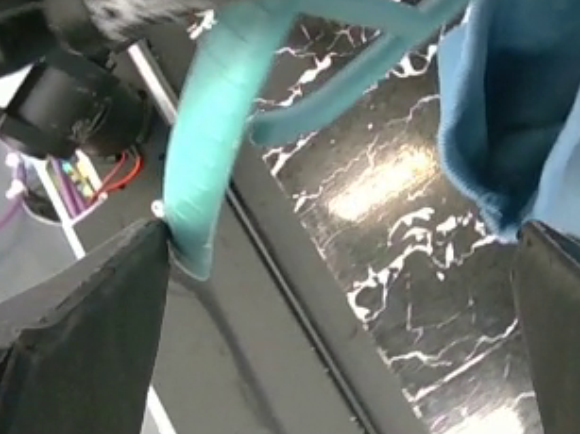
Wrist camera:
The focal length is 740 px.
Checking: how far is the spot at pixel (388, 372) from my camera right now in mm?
523

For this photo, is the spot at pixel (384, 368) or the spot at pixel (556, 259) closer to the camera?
spot at pixel (556, 259)

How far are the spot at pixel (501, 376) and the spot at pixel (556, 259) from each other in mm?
400

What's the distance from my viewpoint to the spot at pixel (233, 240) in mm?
565

